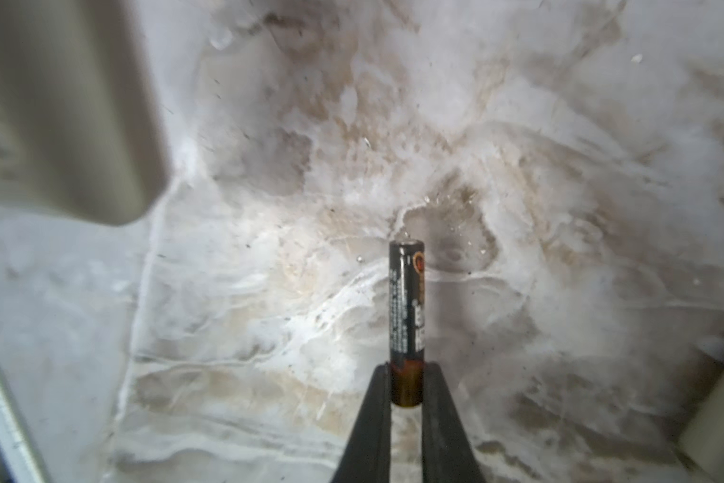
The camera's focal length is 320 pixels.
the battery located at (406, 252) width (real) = 0.4 inches.
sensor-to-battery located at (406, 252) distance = 3.7 inches.
